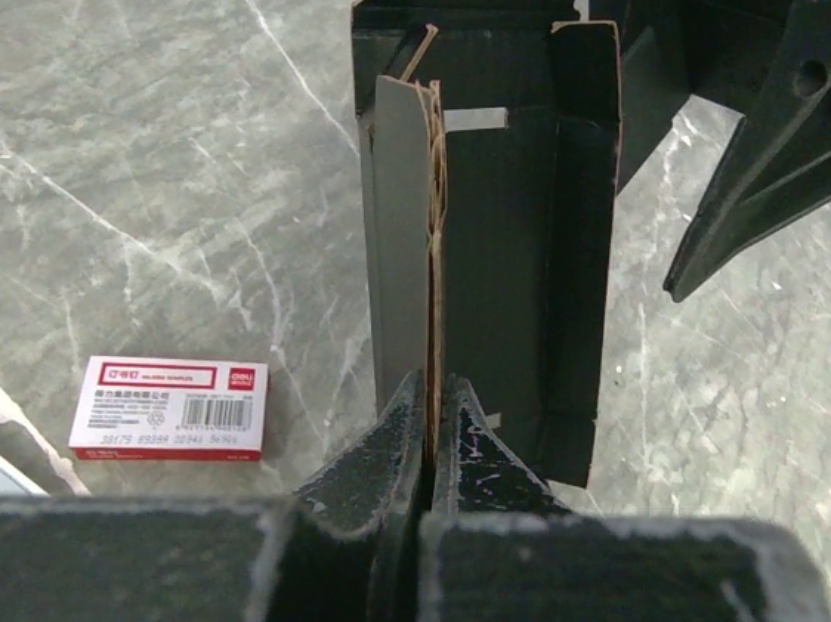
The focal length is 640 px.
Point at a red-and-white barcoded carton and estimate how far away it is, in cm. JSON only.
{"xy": [164, 408], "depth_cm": 24.7}
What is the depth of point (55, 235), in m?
0.290
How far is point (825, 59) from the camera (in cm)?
16.7
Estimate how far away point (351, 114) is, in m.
0.376
